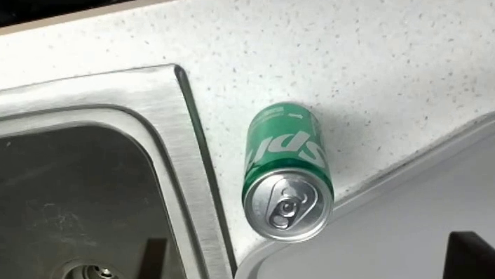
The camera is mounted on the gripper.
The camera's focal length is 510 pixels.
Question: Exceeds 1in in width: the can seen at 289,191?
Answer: yes

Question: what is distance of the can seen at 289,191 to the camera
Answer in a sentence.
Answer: The z-distance from the camera to the can seen at 289,191 is 30.8cm.

